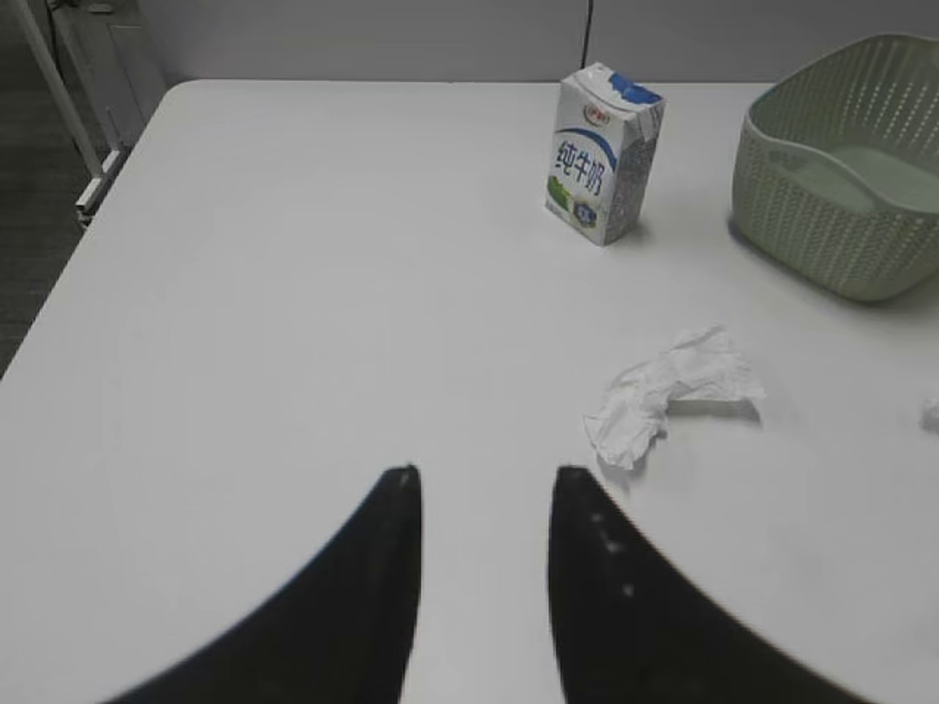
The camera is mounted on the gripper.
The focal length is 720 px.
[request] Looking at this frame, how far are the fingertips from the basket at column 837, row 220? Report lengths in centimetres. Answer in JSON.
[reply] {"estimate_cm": 41.4}
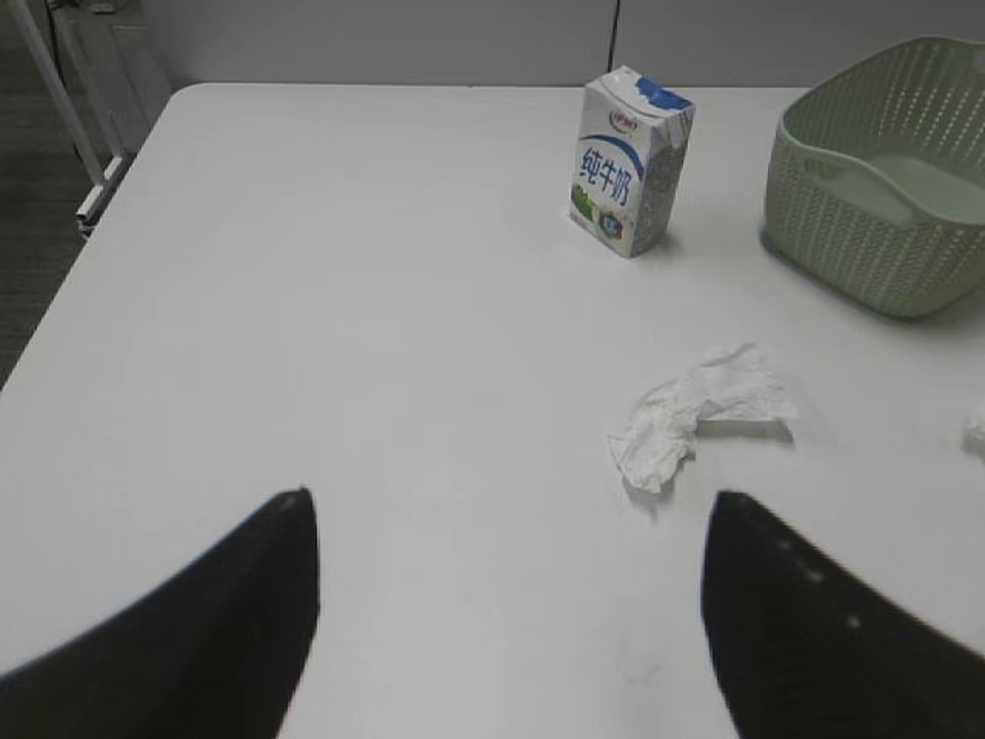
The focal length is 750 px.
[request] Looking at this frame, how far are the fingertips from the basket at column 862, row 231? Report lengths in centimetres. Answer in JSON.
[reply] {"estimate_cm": 41.6}
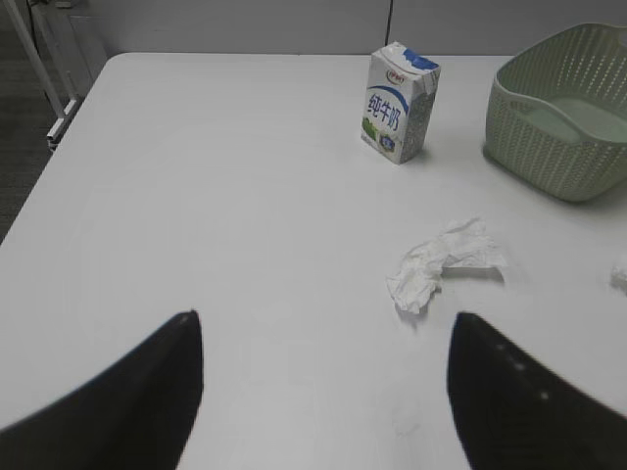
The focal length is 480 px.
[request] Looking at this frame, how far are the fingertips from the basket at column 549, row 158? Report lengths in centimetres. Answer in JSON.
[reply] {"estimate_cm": 42.1}
